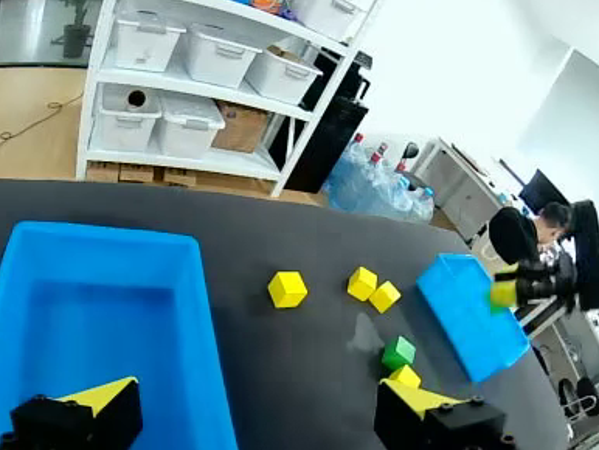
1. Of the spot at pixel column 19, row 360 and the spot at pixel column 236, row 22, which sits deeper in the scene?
The spot at pixel column 236, row 22
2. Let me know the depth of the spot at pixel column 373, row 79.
217cm
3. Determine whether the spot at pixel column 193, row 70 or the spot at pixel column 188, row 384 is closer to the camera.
The spot at pixel column 188, row 384
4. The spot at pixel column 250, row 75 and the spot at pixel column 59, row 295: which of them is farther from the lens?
The spot at pixel column 250, row 75
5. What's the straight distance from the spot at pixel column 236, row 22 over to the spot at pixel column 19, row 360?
181cm
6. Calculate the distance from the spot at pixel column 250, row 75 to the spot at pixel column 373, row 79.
105cm
